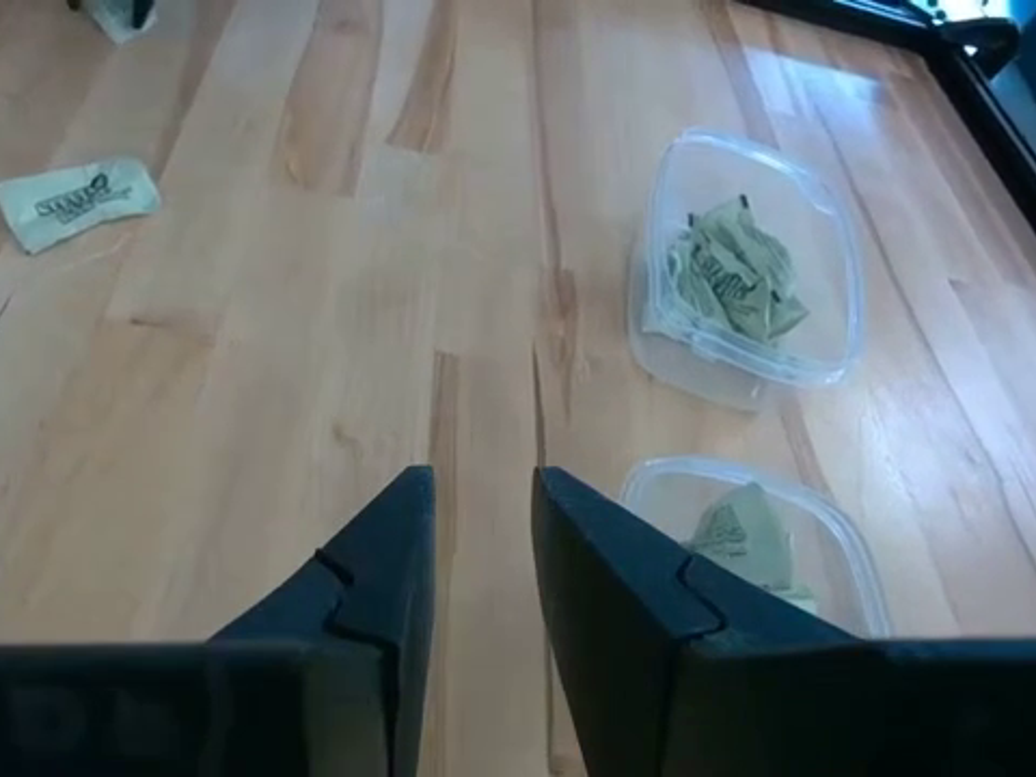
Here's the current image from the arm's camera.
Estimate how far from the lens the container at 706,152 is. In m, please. 0.353 meters
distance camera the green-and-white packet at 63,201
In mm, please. 288 millimeters
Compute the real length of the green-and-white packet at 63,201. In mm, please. 60 millimeters
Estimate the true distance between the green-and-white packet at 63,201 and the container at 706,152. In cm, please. 30.0 centimeters
